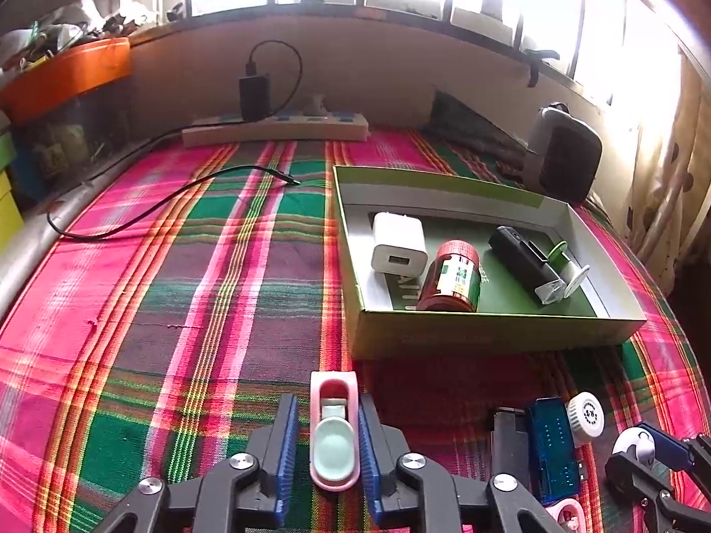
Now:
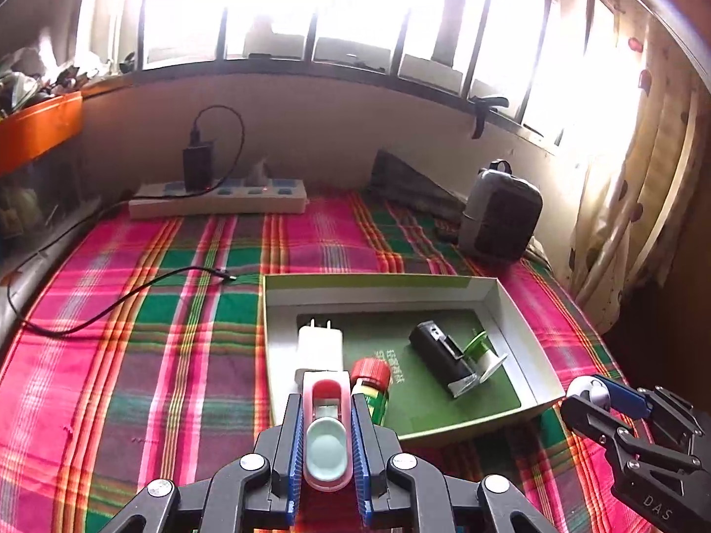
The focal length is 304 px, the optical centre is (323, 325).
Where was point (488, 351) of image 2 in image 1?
[570, 262]
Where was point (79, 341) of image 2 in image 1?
[121, 241]
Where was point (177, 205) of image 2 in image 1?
[233, 131]
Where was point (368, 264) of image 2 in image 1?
hidden
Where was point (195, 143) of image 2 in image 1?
[251, 74]
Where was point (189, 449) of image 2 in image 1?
[238, 334]
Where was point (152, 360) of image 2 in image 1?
[202, 249]
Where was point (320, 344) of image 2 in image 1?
[399, 229]
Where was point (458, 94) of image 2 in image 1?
[510, 45]
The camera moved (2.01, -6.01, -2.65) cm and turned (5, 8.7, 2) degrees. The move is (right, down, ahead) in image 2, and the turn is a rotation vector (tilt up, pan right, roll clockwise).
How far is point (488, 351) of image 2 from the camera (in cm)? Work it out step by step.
In image 1: (570, 262)
Lens distortion: too large to triangulate
Estimated depth ≈ 22.8 cm
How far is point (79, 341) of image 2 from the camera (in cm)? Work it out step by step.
In image 1: (121, 241)
Lens distortion: too large to triangulate
Estimated depth ≈ 20.6 cm
